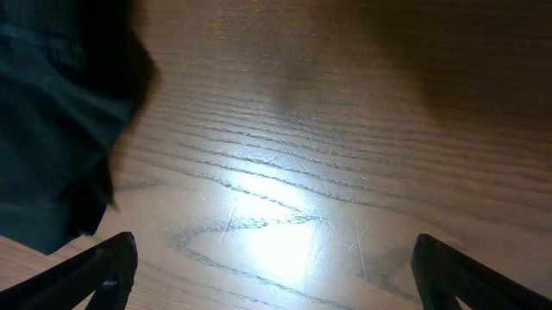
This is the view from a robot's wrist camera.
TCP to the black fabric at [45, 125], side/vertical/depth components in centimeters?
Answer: 14.2 cm left; 1.6 cm up; 9.0 cm forward
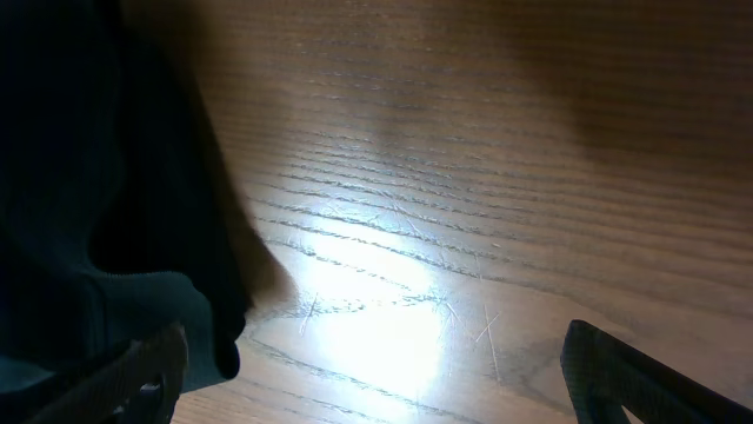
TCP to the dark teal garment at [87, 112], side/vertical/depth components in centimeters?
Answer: 12.5 cm left; 4.2 cm up; 9.5 cm forward
